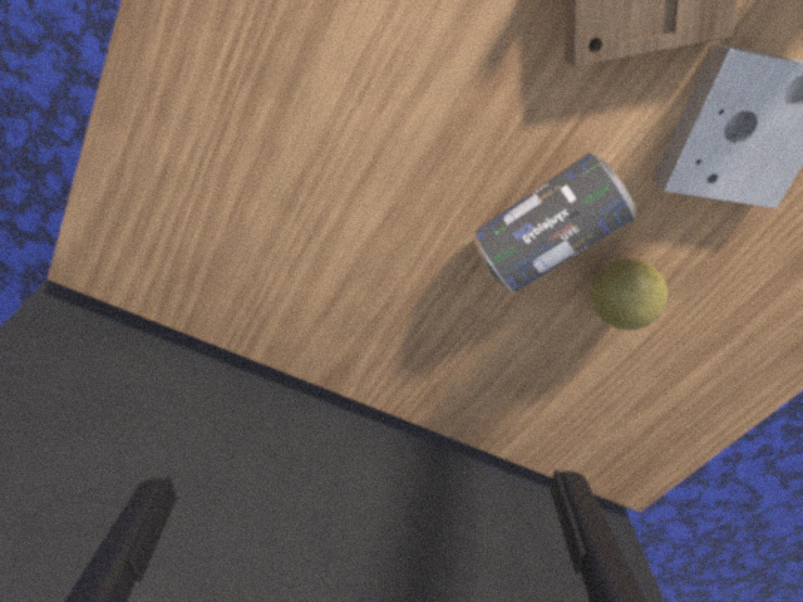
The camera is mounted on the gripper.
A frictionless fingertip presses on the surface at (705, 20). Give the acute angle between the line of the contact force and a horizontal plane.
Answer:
90°
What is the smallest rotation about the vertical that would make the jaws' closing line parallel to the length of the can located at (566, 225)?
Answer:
37°
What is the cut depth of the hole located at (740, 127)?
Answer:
0.017 m
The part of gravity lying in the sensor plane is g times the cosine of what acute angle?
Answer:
56°
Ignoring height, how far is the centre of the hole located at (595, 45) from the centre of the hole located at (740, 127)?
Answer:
0.142 m
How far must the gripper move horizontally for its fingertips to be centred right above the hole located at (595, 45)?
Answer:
0.165 m
